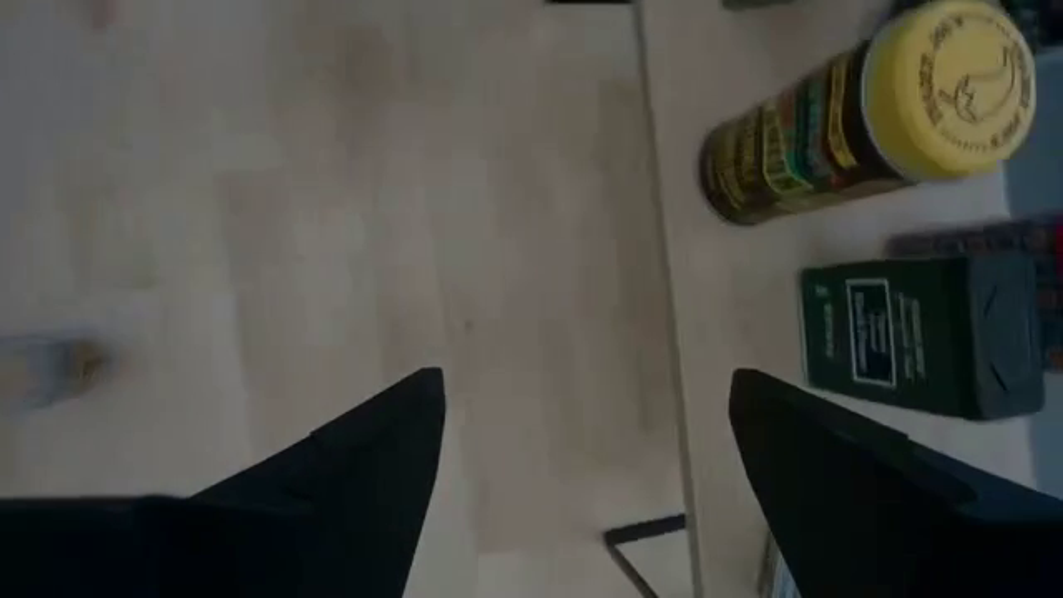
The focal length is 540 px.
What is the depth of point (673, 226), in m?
0.251
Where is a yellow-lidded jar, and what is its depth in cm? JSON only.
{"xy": [864, 107], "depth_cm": 15.3}
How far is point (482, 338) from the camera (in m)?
0.375
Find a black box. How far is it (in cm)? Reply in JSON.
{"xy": [922, 339], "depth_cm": 19.9}
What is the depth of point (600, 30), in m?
0.396
